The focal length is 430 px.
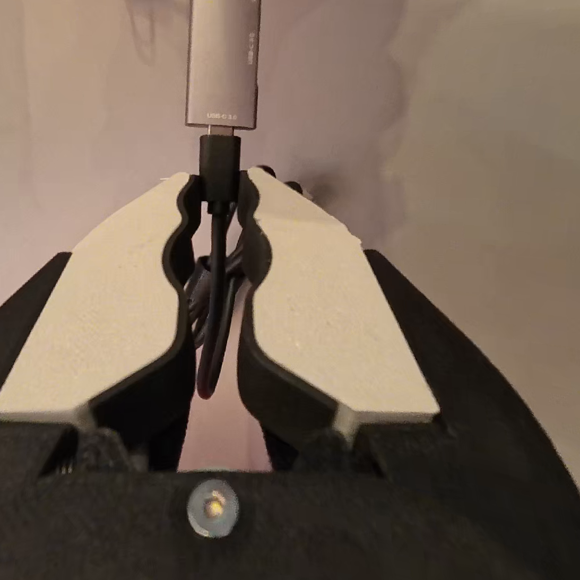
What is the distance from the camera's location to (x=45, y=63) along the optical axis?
0.815 feet

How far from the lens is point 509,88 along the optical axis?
0.681ft

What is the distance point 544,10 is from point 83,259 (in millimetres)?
228

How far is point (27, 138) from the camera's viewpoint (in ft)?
0.874

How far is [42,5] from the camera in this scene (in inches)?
9.31

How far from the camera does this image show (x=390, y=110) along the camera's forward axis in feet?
0.721

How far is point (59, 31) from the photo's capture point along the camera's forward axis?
240 millimetres

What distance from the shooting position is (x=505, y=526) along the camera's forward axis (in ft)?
0.204

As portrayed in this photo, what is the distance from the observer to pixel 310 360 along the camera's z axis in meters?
0.075

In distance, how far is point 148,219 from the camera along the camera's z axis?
97mm

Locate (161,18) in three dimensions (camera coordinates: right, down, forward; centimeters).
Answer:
(-7.8, -16.6, 22.6)

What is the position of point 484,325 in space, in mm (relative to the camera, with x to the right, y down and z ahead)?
(94, 13, 242)

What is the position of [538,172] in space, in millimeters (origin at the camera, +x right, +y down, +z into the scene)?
(113, -59, 217)
